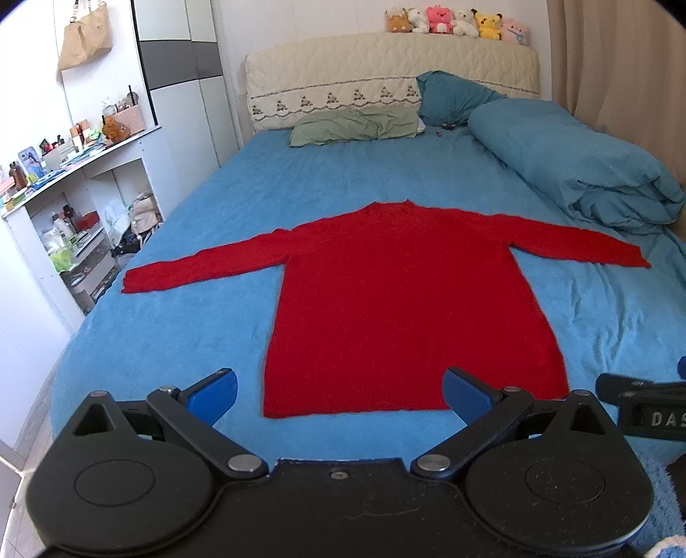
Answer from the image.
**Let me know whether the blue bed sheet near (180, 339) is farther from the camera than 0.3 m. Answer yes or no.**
yes

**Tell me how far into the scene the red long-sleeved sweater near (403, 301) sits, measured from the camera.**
About 51.1 cm.

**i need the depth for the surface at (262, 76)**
Estimated at 152.6 cm.

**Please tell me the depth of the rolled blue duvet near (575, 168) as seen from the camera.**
Estimated at 60.8 cm.

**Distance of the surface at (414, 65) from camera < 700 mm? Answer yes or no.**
no

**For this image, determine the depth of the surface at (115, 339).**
It's roughly 50.5 cm from the lens.

